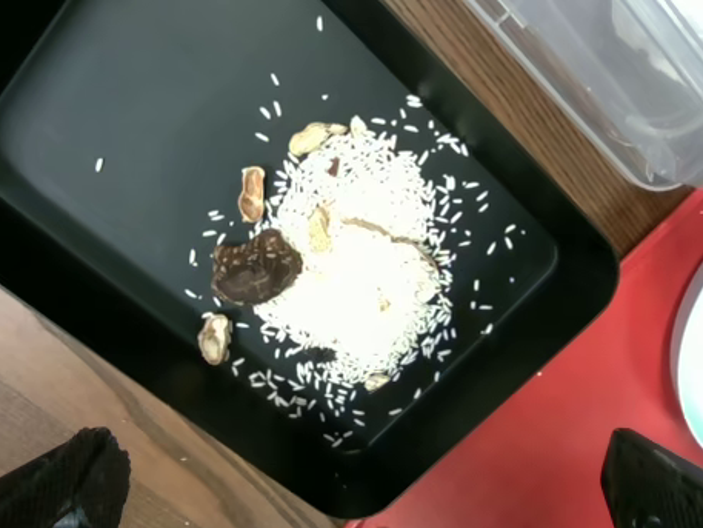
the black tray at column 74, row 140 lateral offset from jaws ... 5.2in to the left.
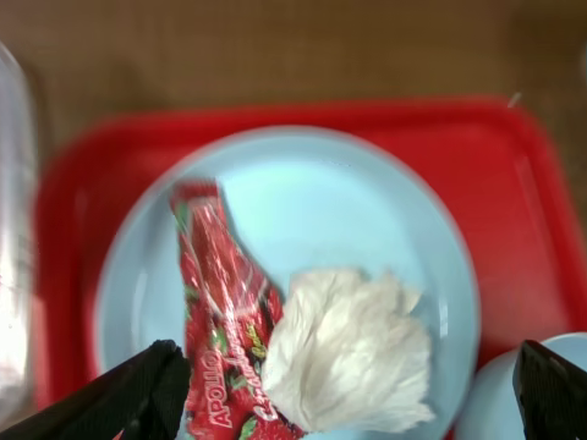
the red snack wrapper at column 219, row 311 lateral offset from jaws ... 2.6in to the left.
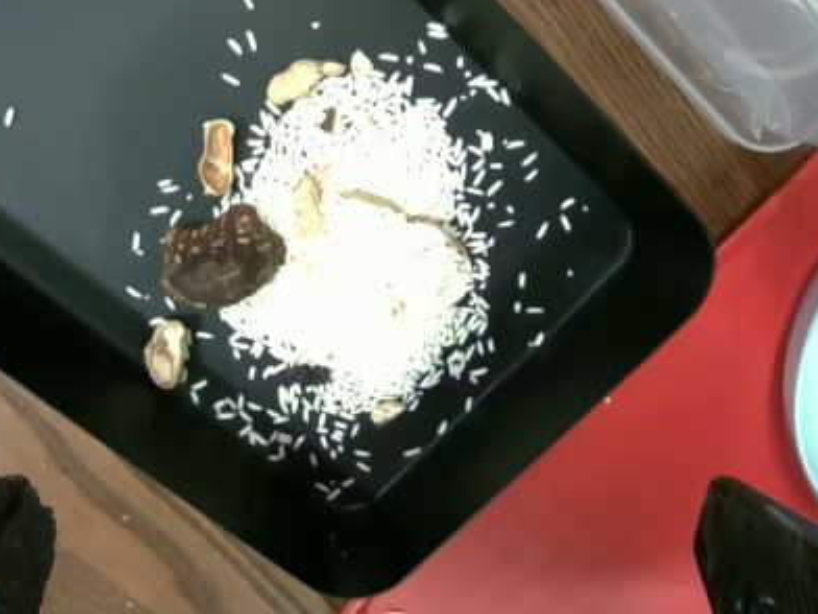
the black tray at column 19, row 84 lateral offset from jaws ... 4.7in to the left.
